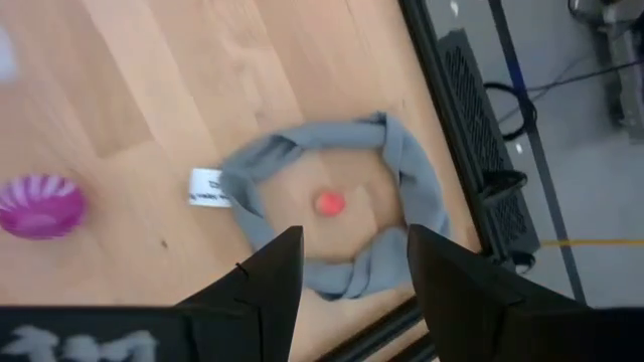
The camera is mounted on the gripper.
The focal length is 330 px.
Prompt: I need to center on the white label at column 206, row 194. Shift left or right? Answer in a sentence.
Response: To center on the white label at column 206, row 194, the arm must translate left.

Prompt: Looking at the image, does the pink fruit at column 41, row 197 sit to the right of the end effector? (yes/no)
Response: No.

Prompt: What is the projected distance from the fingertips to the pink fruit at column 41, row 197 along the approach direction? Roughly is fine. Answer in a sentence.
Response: Depth-wise, along the approach, the pink fruit at column 41, row 197 lies in front of the fingers by 5 inches.

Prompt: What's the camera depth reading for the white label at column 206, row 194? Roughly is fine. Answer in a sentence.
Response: The white label at column 206, row 194 is at a depth of 12 inches.

